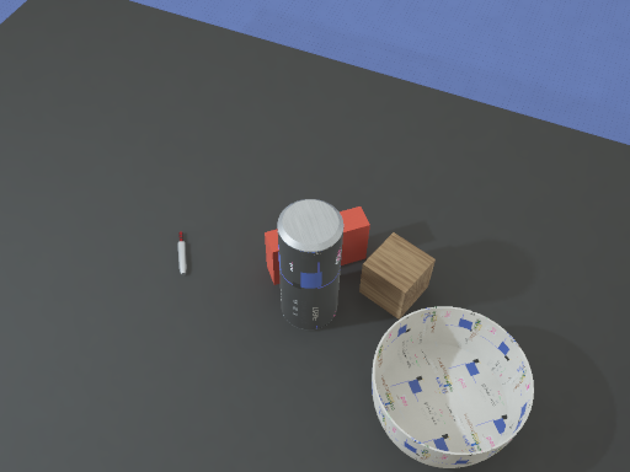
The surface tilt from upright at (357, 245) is 0°.
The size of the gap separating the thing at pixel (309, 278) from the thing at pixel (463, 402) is 5.9 cm.
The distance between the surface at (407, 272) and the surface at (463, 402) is 12.3 cm.
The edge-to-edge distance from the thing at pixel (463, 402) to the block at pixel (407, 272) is 2.4 cm.
